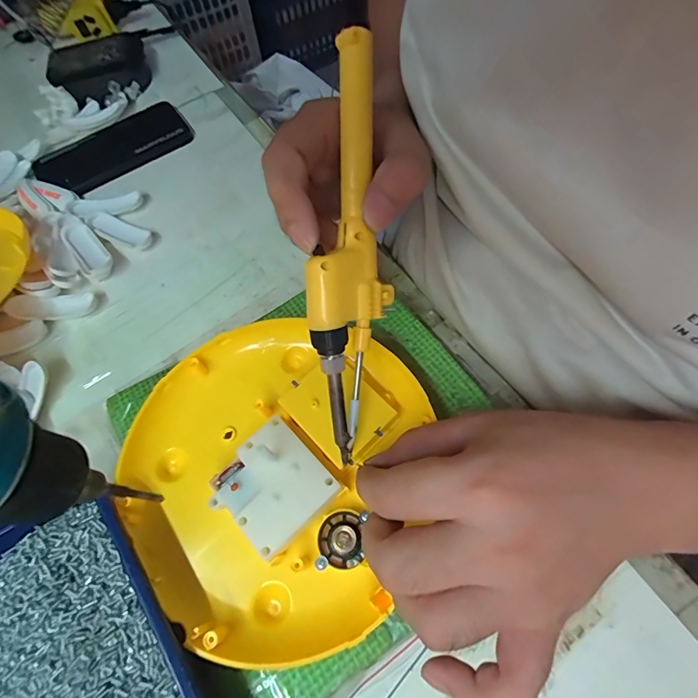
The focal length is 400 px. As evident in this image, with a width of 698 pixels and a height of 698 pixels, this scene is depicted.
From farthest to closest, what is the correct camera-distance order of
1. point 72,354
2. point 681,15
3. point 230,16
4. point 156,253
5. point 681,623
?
1. point 230,16
2. point 156,253
3. point 72,354
4. point 681,623
5. point 681,15

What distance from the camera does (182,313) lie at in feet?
1.089

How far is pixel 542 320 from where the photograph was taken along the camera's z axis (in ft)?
0.799

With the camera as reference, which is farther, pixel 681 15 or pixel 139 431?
pixel 139 431

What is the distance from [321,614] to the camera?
206mm

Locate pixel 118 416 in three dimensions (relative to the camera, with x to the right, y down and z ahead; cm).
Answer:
(-16.2, 4.7, 28.1)

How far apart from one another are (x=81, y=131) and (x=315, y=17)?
4.638 ft

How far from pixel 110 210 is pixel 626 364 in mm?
438

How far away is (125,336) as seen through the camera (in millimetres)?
327

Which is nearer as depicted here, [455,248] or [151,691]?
[151,691]

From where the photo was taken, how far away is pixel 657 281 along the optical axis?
18.7 cm

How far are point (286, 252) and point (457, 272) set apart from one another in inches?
6.06

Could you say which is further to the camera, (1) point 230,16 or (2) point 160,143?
(1) point 230,16

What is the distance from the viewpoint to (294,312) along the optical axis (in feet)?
1.010

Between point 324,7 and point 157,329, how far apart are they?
65.05 inches

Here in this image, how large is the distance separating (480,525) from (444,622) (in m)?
0.038

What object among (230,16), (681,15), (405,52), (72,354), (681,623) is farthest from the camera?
(230,16)

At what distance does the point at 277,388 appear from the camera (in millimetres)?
271

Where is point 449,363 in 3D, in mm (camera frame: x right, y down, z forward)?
(70, 10, 276)

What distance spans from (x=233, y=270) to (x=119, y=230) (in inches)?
4.73

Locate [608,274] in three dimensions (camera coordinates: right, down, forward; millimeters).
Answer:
(135, -39, 208)

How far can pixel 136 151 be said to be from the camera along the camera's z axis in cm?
41.0

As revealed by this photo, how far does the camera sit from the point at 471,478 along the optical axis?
162 millimetres
